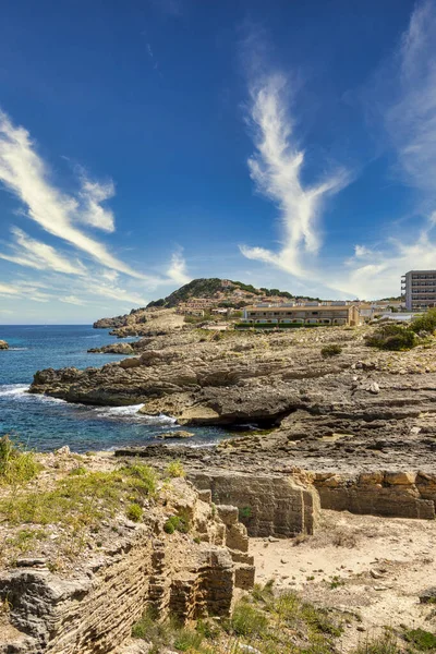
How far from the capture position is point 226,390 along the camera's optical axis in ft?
129

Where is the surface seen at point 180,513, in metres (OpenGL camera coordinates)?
(-0.93, -4.65, -10.38)

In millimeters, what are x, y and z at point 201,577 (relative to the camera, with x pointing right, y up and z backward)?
(-376, -5571, -9297)

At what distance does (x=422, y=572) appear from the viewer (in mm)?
12984

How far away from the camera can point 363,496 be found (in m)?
17.7

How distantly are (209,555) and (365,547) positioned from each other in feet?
26.3

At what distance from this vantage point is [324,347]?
52.0m

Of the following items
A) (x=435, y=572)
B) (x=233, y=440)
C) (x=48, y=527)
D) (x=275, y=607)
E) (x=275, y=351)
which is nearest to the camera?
(x=48, y=527)

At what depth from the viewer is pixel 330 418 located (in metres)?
30.0

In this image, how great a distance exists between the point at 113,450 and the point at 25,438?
7494 millimetres

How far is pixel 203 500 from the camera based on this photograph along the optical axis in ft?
42.3

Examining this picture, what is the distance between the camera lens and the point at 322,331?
7300cm

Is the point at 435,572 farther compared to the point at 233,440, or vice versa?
the point at 233,440

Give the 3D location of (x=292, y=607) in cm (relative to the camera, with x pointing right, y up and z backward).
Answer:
(187, -704, -1047)

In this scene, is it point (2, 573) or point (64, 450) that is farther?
point (64, 450)

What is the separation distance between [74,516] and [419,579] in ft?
35.4

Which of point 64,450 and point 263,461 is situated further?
point 263,461

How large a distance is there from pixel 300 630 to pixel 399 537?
766 cm

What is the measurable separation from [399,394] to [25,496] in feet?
95.2

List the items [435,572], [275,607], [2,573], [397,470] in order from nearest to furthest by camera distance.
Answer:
[2,573] < [275,607] < [435,572] < [397,470]

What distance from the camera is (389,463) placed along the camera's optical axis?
19.7m

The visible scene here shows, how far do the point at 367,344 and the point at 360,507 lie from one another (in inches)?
1502

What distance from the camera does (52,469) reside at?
11.6m
